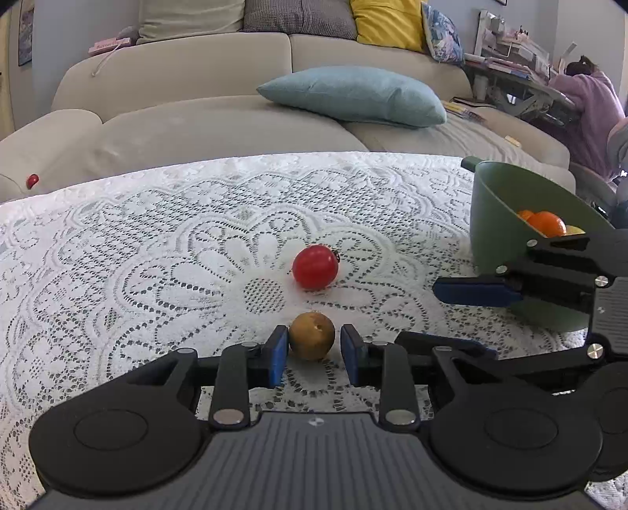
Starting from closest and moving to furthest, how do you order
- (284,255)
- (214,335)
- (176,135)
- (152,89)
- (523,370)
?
(523,370) → (214,335) → (284,255) → (176,135) → (152,89)

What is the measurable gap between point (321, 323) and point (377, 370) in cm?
5.2

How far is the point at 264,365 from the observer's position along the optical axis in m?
0.103

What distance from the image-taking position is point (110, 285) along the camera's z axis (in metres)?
0.191

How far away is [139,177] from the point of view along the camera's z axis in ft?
1.122

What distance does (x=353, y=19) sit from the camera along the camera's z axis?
96.1 centimetres

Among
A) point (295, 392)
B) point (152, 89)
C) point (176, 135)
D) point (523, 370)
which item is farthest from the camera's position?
point (152, 89)

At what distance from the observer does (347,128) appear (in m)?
0.662

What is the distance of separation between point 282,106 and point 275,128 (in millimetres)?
177

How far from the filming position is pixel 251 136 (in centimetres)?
48.6

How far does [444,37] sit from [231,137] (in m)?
1.298

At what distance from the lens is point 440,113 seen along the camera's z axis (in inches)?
22.52

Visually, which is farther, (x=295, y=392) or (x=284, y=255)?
(x=284, y=255)

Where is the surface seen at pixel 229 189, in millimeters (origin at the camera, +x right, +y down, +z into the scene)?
(-99, -84, 321)

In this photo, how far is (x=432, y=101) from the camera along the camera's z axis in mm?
573

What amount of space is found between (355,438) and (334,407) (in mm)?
98

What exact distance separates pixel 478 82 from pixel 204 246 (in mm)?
1755

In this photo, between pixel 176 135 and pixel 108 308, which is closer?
pixel 108 308

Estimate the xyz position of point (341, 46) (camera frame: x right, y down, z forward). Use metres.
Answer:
(0.107, -0.898, 0.977)

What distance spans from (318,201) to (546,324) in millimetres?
253

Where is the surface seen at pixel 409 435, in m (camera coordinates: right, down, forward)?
(0.020, 0.037, 0.052)

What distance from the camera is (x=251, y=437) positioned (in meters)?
0.052

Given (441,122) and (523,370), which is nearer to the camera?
(523,370)
